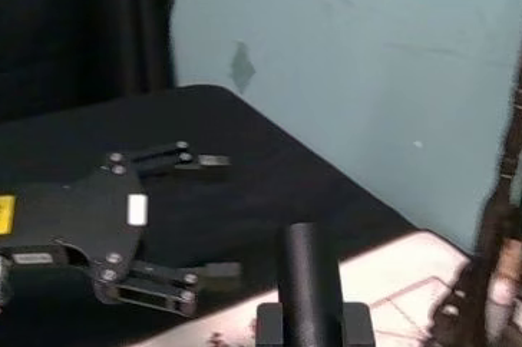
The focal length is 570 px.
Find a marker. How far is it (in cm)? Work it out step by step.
Location: (307, 293)
Opposite edges: (284, 330), (342, 327)
Span in the image = sqrt((342 - 284)^2 + (330 - 327)^2) = 58 px
Actual span ≈ 1.6 cm
Distance from the camera = focal length * actual span / span in the image = 570 * 1.6 / 58 = 15.7 cm
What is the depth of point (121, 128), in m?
0.712
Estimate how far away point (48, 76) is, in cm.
91.5
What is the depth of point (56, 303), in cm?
43.7
